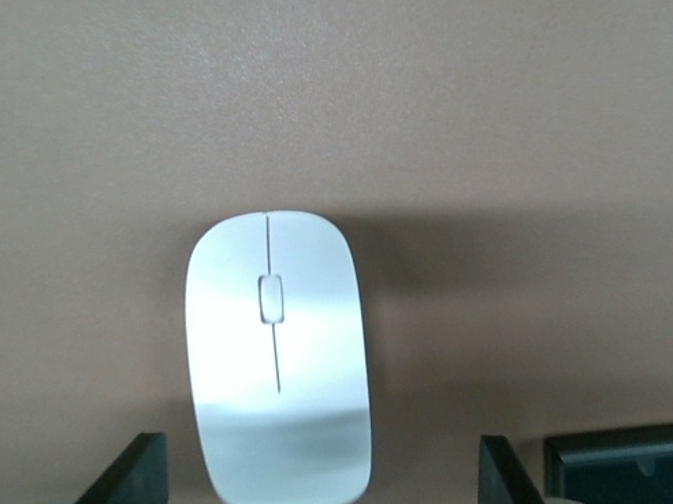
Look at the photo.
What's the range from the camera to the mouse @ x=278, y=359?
0.177 metres
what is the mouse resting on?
it's sitting on a plain brownish-grey surface.
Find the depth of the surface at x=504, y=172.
0.183 metres
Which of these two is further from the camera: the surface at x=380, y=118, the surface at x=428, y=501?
the surface at x=428, y=501
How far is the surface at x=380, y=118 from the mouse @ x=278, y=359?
0.088 metres
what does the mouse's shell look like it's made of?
smooth plastic
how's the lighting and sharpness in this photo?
it's fairly dim and a bit soft and grainy, with blurry shadows to the right of the mouse.
